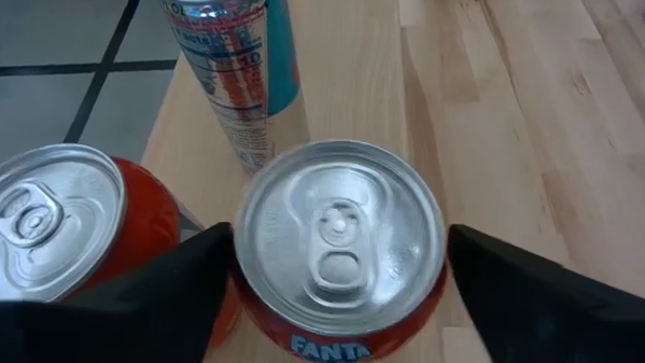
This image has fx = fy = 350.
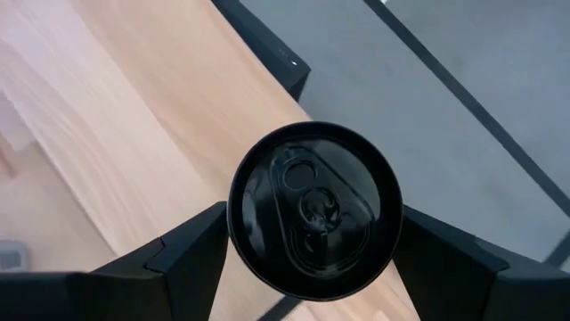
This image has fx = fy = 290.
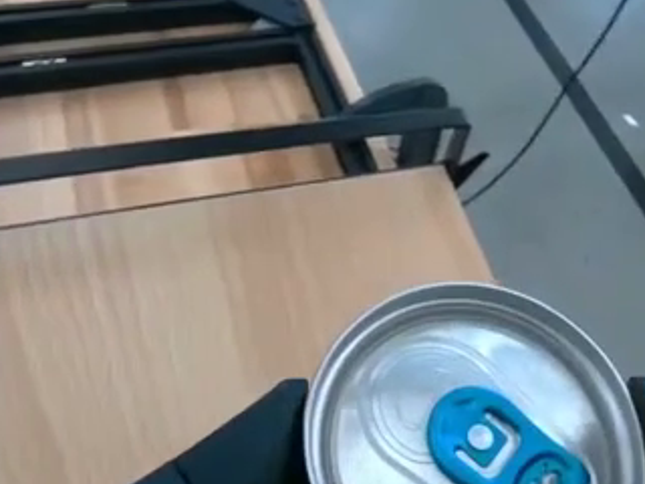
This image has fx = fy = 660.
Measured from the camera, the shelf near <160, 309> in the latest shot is 9.8 inches away.
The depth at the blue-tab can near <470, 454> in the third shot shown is 3.7 inches.
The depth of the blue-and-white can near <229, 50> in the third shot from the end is 5.7 inches.
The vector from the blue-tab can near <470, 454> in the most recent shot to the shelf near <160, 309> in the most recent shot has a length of 6.9 inches.
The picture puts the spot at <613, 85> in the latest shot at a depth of 73.8 inches.
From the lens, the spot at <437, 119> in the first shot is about 17.1 inches away.
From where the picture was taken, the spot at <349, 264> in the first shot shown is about 3.6 inches away.
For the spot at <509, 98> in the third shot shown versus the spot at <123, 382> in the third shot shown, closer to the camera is the spot at <123, 382> in the third shot shown.
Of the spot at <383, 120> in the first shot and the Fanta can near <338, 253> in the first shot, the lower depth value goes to the Fanta can near <338, 253> in the first shot.
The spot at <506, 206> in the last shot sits 62.2 inches from the camera.
